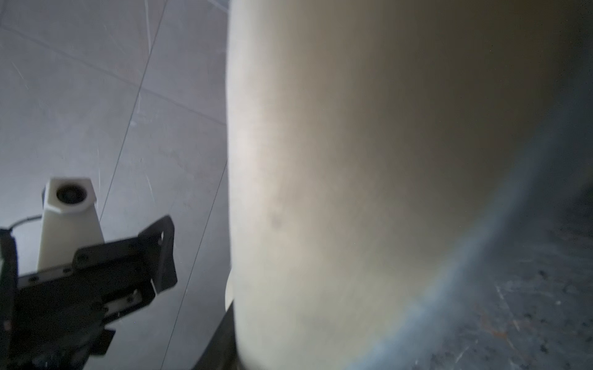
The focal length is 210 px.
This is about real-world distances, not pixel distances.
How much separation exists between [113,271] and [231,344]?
0.618 feet

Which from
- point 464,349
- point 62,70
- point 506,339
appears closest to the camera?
point 506,339

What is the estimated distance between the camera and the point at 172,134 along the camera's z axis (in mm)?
567

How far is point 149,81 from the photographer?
537 millimetres

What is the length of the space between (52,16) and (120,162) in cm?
32.2

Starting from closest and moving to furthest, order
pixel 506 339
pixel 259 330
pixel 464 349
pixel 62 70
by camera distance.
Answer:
pixel 259 330
pixel 506 339
pixel 464 349
pixel 62 70

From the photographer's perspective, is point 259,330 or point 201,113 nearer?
point 259,330

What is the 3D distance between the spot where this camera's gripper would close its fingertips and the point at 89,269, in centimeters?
19.0

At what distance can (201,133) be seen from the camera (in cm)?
59.1

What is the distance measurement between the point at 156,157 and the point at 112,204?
0.154m

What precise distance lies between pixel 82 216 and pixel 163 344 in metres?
0.611

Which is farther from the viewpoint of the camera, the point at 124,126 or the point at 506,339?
the point at 124,126

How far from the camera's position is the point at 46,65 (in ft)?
1.533

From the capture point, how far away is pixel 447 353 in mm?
189

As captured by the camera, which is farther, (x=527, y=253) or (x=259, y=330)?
(x=527, y=253)

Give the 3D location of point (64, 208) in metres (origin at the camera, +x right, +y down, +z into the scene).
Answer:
(-0.217, 0.021, 0.203)

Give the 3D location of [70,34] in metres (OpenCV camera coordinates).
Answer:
(-0.493, -0.324, 0.476)

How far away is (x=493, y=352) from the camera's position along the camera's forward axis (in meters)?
0.165

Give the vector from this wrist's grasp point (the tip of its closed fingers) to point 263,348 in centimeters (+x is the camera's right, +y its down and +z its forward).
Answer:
(-0.7, -0.8, -3.6)

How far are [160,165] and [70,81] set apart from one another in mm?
253

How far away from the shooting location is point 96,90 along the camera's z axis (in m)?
0.502

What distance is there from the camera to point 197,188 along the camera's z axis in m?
0.602

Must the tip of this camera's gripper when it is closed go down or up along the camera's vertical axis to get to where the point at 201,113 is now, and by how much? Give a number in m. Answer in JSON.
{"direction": "up", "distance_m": 0.240}

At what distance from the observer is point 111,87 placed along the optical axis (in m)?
0.512

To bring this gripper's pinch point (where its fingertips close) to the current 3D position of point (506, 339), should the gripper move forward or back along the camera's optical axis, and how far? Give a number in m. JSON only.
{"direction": "forward", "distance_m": 0.065}

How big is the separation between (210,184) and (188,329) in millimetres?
430

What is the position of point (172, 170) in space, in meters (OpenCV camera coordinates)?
(-0.313, -0.038, 0.575)
